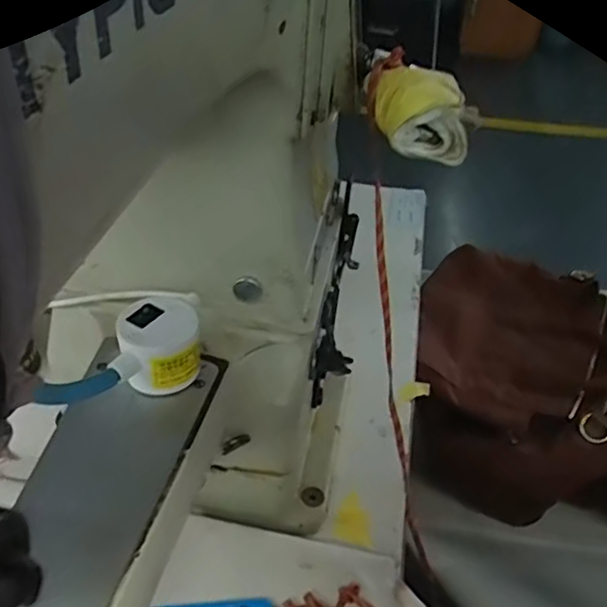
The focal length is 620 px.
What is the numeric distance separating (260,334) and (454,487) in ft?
1.405

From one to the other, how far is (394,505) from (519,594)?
0.393 meters

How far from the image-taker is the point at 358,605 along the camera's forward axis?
345mm

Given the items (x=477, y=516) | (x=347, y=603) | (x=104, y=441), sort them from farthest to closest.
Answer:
(x=477, y=516) → (x=347, y=603) → (x=104, y=441)

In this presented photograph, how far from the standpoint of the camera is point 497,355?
2.344ft

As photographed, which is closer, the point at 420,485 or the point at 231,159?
the point at 231,159

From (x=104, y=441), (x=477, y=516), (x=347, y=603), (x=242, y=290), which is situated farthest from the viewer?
(x=477, y=516)

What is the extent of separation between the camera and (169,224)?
0.300 metres

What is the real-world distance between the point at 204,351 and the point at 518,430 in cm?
41.8

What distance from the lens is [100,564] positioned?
22.6 centimetres

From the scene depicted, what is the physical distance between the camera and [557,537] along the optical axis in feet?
2.077

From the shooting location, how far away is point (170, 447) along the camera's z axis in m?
0.265

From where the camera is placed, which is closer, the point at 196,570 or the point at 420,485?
the point at 196,570

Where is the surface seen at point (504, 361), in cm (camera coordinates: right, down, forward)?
(23.1, 6.7, 71.1)

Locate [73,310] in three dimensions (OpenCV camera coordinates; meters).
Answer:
(-0.126, 0.004, 0.339)

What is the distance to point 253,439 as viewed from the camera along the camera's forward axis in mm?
350

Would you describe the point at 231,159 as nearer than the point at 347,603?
Yes

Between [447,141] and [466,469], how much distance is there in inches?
18.85

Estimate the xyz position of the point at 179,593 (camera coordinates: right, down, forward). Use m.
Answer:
(-0.074, 0.172, 0.367)

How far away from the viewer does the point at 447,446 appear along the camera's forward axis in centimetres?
65.9

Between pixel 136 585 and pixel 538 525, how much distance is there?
520 millimetres

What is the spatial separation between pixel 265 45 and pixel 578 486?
0.566 metres

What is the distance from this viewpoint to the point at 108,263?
324 millimetres
